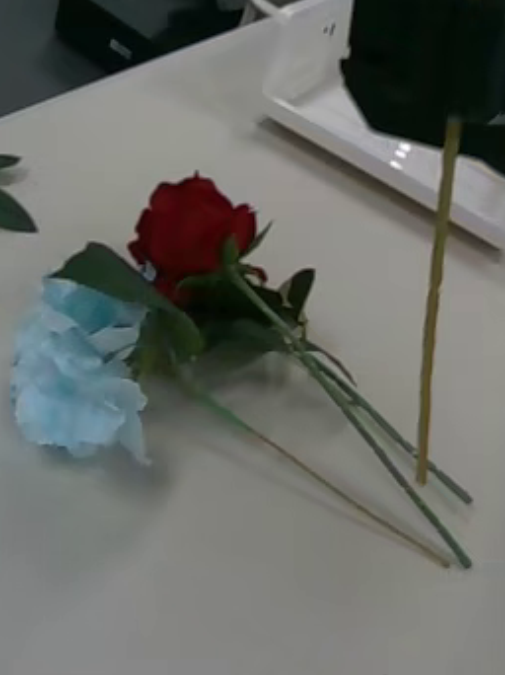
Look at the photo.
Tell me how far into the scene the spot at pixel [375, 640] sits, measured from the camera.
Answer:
44 cm
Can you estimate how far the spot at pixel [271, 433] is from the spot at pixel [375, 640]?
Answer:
15 cm
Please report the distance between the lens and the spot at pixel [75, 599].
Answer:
41 cm
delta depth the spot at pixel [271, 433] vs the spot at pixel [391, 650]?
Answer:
9 cm
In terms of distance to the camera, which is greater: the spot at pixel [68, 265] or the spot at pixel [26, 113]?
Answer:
the spot at pixel [26, 113]
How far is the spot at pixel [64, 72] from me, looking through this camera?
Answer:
234 cm
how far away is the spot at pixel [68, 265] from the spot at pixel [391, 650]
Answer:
28 cm
